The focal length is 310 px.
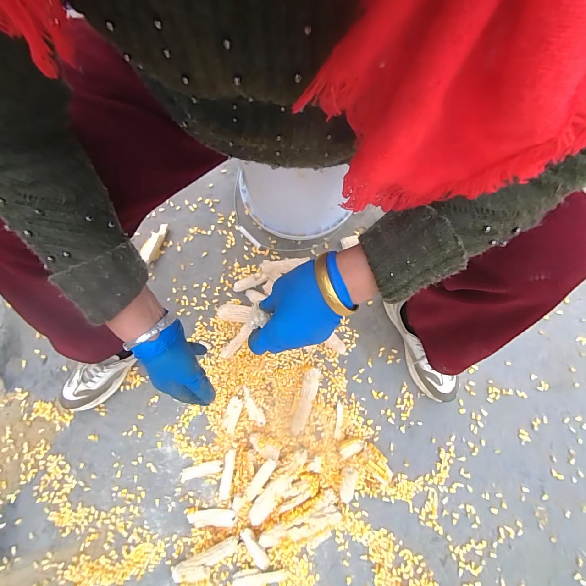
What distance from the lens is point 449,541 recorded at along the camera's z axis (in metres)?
0.635

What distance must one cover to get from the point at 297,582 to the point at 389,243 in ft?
2.376

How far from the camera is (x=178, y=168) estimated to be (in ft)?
1.411

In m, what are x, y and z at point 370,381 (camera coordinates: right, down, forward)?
(0.177, 0.202, 0.709)

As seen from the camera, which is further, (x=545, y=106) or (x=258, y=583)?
(x=258, y=583)

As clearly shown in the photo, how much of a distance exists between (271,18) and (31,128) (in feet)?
0.652

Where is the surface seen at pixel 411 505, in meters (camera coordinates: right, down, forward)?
(0.250, 0.446, 0.651)

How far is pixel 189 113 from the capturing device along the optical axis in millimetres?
325

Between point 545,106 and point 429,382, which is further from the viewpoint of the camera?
point 429,382

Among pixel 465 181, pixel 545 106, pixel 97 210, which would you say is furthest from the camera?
pixel 97 210

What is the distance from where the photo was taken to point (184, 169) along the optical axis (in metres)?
0.433

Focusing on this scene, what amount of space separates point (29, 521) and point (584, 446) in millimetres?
1208

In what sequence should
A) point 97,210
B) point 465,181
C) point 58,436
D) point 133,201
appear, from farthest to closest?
point 58,436 → point 133,201 → point 97,210 → point 465,181

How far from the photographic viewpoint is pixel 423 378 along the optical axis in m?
0.677

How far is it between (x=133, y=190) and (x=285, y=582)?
0.767m

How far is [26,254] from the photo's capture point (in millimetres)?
388

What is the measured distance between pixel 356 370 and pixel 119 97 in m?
0.643

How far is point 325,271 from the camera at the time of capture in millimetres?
281

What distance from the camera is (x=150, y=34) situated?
0.616 ft

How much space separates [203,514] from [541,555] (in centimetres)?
69.2

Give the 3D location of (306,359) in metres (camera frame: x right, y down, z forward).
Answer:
(0.030, 0.155, 0.720)

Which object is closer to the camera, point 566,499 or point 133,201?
point 133,201

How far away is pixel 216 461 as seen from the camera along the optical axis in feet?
2.173
